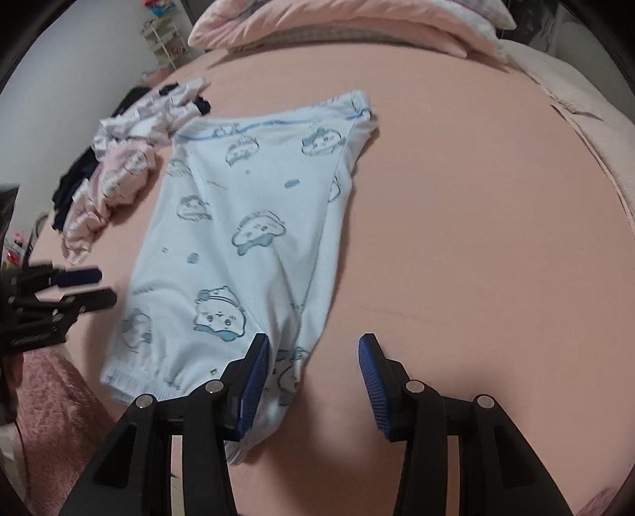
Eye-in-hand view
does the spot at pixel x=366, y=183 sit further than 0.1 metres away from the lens yes
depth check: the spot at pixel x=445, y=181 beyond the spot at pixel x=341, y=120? no
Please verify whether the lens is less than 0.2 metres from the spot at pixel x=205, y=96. no
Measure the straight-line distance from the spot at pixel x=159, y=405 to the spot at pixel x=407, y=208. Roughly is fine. 0.20 metres
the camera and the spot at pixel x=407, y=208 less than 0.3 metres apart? yes
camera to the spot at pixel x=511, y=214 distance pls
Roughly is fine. 0.16 metres
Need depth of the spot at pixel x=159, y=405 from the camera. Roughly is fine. 0.06 metres
